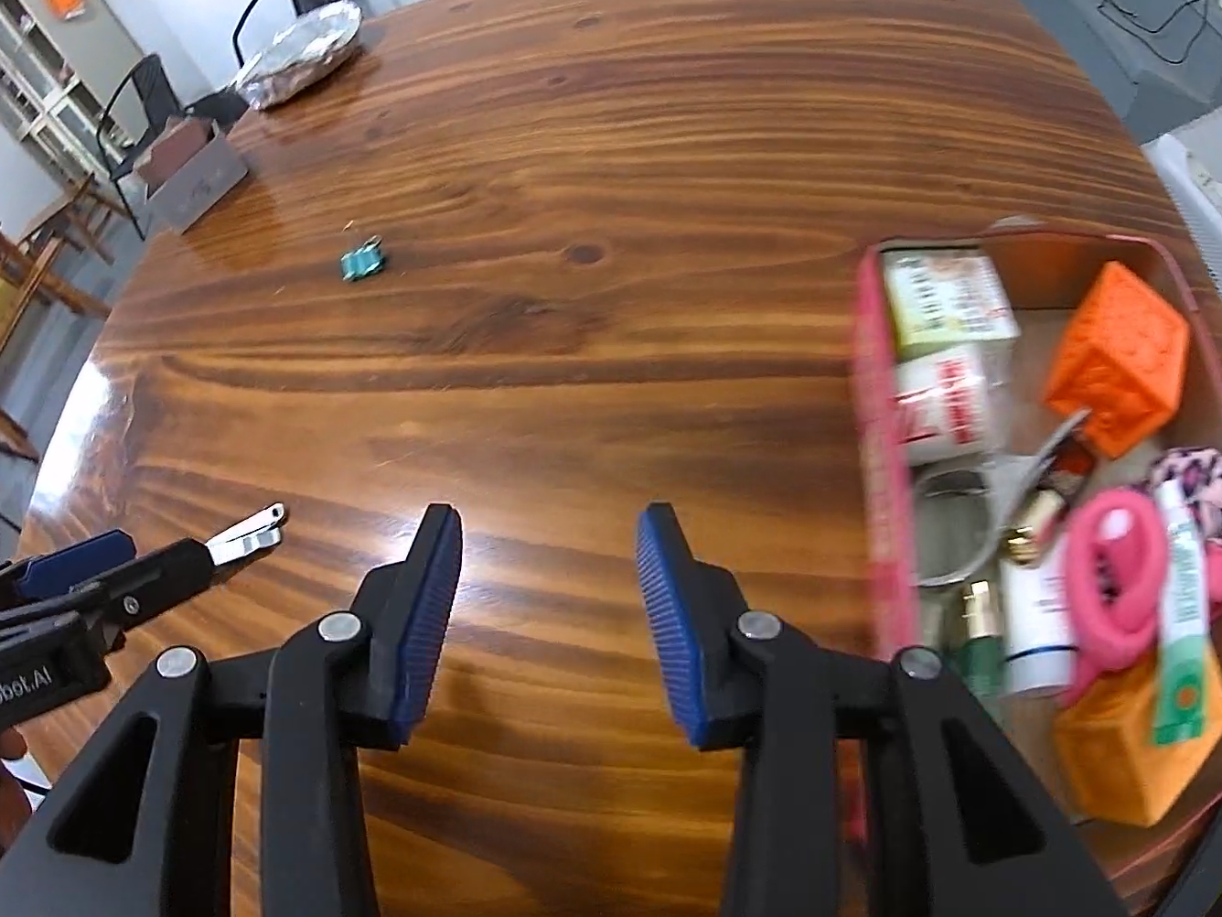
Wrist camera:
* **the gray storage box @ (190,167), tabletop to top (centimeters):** 9.0
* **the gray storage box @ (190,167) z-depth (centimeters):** 46.6
